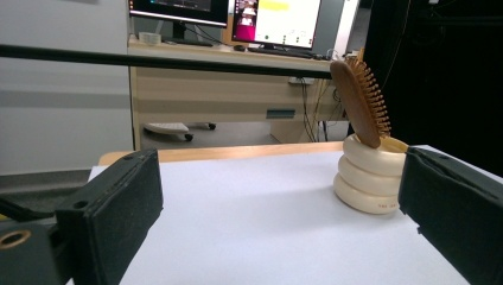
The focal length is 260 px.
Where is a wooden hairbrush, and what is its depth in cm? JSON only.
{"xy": [354, 78], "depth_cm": 31.2}
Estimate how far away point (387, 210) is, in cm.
37.5
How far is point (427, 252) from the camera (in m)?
0.32
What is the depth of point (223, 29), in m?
1.81
